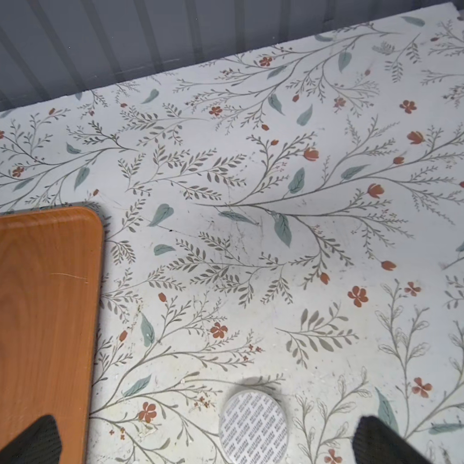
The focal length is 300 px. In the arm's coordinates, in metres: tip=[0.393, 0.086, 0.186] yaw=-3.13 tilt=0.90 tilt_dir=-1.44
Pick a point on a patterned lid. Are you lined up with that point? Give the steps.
Patterned lid: at (253, 425)
Where the gripper would land if lowered straight down: (241, 420)
Offset right in the picture ≈ 0.009 m
Offset up in the picture ≈ -0.003 m
Picture right, in the arm's axes = (cos(yaw), sin(yaw)) = (cos(-3.13), sin(-3.13)) = (-1.000, -0.012)
Picture up, in the arm's axes = (-sin(yaw), cos(yaw)) = (0.012, -1.000)
Move = offset right * picture right + offset up * picture up = 0.009 * (-1.000, -0.012) + (-0.003) * (0.012, -1.000) = (-0.009, 0.003) m
Goal = tip + move = (0.393, 0.086) + (-0.009, 0.003) = (0.384, 0.089) m
Length of the move = sqrt((-0.009)^2 + 0.003^2) = 0.009 m
Lined up (within 0.02 m)? 0.009 < 0.02, so yes
